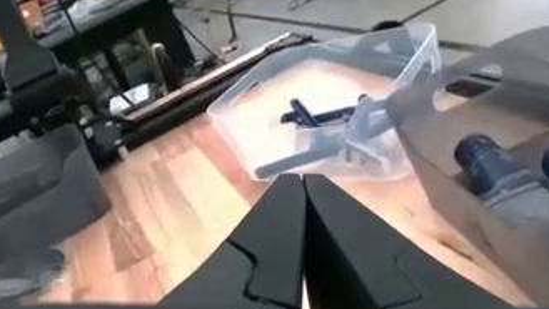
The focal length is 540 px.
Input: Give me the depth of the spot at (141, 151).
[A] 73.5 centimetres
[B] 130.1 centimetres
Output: [A] 73.5 centimetres
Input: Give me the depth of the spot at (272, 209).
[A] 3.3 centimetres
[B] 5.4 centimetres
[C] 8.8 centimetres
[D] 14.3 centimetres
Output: [C] 8.8 centimetres
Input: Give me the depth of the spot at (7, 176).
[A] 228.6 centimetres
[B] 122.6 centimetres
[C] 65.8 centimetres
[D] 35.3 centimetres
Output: [C] 65.8 centimetres
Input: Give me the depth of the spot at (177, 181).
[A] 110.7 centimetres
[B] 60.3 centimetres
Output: [B] 60.3 centimetres
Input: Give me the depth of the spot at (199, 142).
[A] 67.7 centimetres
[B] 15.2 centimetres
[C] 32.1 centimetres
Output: [A] 67.7 centimetres
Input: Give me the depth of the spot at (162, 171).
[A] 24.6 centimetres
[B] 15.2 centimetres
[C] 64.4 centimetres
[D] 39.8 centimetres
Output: [C] 64.4 centimetres
